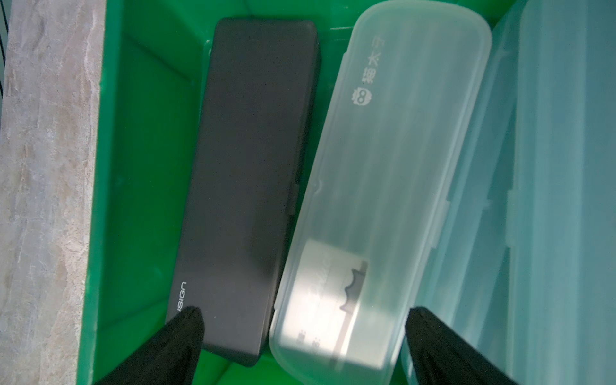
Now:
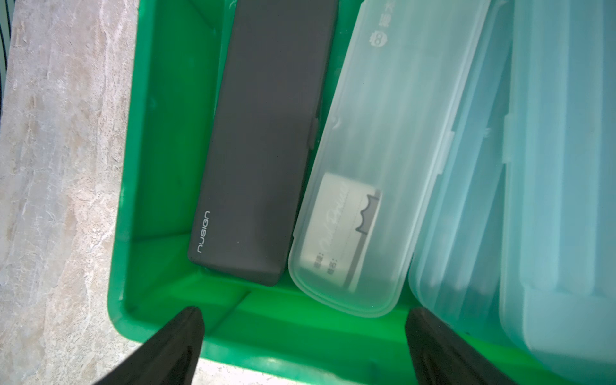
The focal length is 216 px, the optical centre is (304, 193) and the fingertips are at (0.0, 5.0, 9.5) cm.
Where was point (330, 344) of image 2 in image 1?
out of view
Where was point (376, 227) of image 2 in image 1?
[363, 305]
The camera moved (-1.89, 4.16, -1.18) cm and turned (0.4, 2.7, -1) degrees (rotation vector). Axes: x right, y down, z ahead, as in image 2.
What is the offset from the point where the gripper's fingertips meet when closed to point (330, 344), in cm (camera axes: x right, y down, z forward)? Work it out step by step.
Match in image 1: out of view, so can't triangulate
Depth ≈ 11.2 cm
Right of the camera ≈ 1.4 cm
Down from the camera ≈ 7.3 cm
From the fingertips = (right, down, depth) - fingertips = (1.4, 7.3, 11.2) - (0.0, 5.0, 9.5) = (1.4, 2.3, 1.7) cm
Would the fingertips close on that exact spot? no
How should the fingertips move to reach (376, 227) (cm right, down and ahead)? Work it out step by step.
Match in image 1: (363, 305)
Lens distortion: small
With the camera's turn undone = (363, 305) rotated by (-0.4, -2.7, 1) degrees = (350, 307)
Disparity in y = 307 - 227 = 80 px
Pixels from centre = 307 - 193 = 114 px
Depth = (focal length * move down - pixels from centre * move ahead) / disparity = (216 * 4.16 - 114 * (-1.18)) / 80 = (898.56 - (-134.52)) / 80 = 1033.08 / 80 = 12.9 cm
Right of the camera = (x - centre x) * depth / focal length = (376 - 304) * 12.9 / 216 = 4.3 cm
Down from the camera = (y - centre y) * depth / focal length = (227 - 193) * 12.9 / 216 = 2.0 cm
From the fingertips = (right, down, depth) - fingertips = (4.3, 2.0, 12.9) - (0.0, 5.0, 9.5) = (4.3, -3.0, 3.4) cm
Would the fingertips close on that exact spot? no
